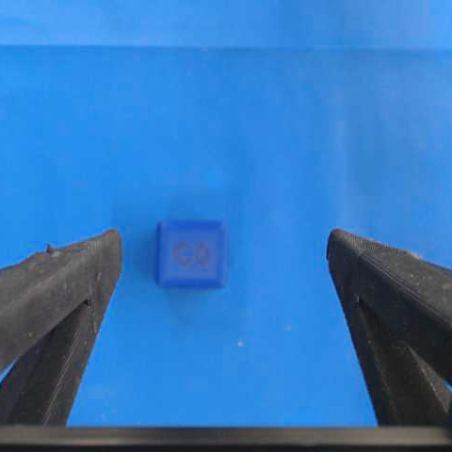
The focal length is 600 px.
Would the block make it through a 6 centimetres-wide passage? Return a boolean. True
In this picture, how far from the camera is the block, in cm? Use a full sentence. The depth of the block is 33.4 centimetres.
